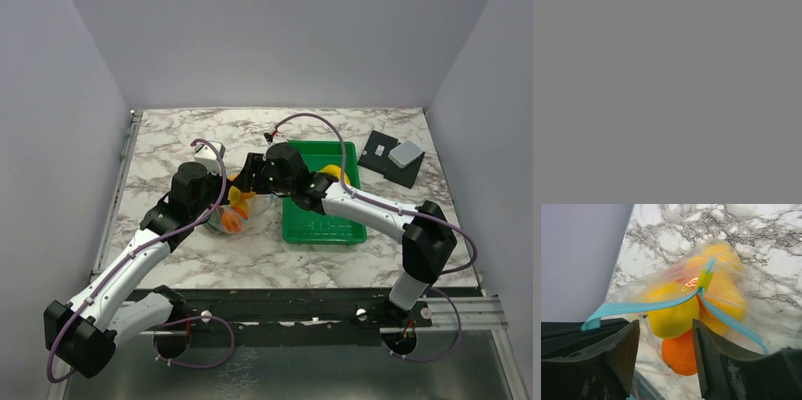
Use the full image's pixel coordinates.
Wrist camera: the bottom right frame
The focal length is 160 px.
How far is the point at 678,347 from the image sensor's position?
234mm

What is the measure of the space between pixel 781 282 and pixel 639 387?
412 mm

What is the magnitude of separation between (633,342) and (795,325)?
244 millimetres

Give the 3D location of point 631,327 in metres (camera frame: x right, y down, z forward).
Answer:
(-0.032, 0.018, 0.124)

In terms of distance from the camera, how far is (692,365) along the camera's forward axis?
22.4 centimetres

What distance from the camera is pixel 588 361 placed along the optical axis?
6.2 centimetres

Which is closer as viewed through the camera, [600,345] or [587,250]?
[600,345]

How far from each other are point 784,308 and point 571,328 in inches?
11.22

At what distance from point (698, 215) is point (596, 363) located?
377 mm

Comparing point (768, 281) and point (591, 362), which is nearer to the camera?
point (591, 362)

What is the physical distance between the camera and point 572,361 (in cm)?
5.5

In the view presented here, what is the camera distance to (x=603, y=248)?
0.542 metres

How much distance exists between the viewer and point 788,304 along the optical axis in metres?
0.246

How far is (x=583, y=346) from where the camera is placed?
127mm

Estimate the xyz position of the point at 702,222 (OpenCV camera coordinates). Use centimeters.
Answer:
(6.6, -17.7, 34.8)

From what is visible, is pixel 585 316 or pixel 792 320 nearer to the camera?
pixel 792 320

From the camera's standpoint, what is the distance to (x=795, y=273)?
24.4 centimetres
